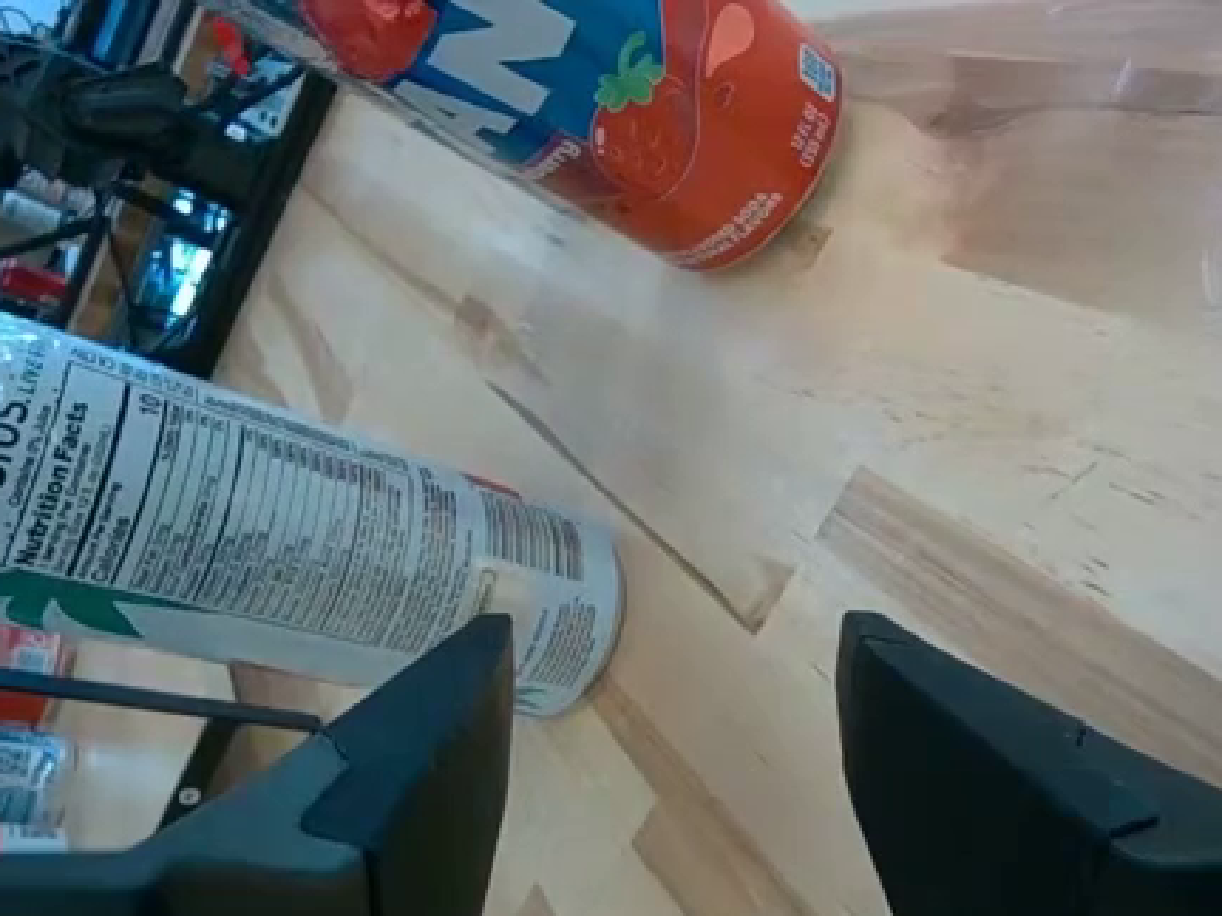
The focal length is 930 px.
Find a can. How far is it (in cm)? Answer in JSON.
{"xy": [103, 500], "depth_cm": 16.4}
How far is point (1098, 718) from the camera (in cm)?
14.7
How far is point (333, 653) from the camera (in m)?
0.202
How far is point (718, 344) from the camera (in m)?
0.244
